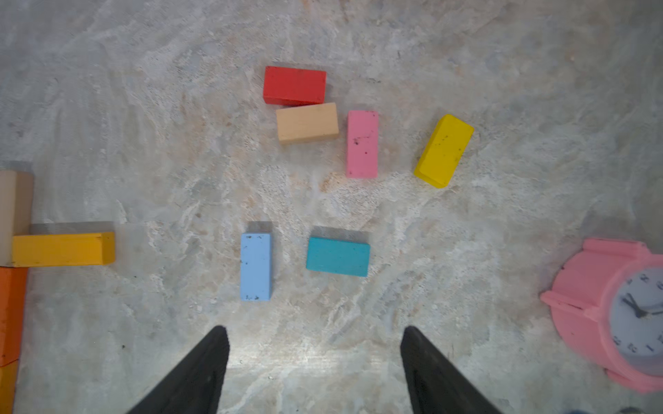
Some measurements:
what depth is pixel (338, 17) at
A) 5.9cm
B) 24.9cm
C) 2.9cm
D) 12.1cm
B

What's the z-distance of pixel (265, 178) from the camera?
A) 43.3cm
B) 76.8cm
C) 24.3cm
C

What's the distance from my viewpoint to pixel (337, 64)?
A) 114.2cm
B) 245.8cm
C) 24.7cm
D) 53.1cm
C

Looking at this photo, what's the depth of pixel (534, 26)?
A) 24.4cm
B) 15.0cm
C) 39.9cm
A

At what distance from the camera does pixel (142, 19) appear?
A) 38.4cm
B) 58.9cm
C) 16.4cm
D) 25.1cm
D

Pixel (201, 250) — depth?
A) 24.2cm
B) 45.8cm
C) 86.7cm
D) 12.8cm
A

